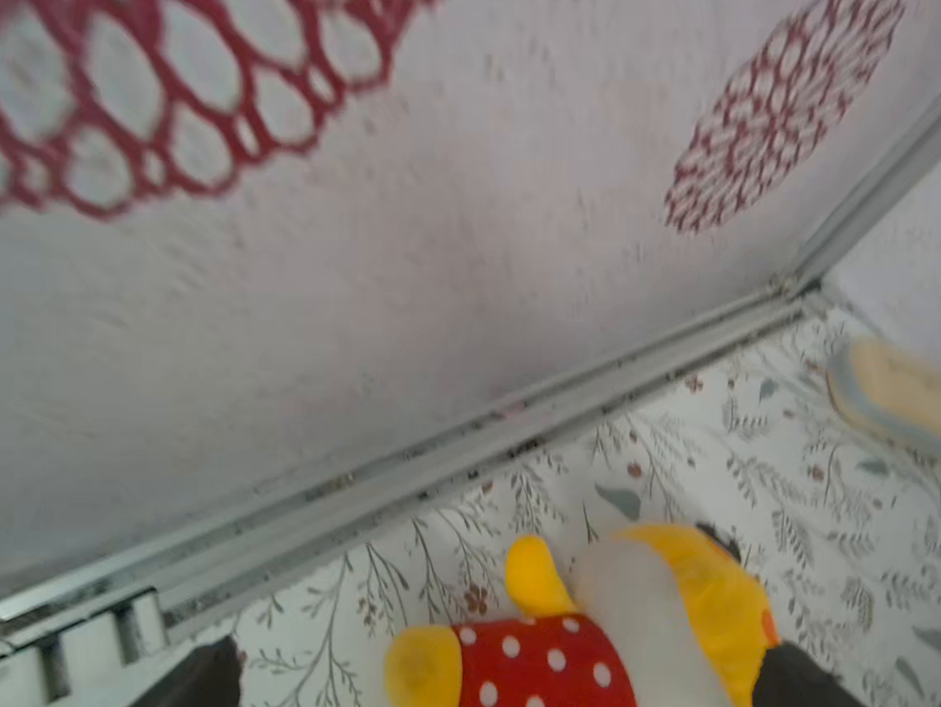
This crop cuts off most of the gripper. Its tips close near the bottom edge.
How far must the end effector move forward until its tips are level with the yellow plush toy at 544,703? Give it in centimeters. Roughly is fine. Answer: around 8 centimeters
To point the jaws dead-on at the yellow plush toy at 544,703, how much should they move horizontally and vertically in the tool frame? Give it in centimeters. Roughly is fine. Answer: 2 centimeters right, 13 centimeters down
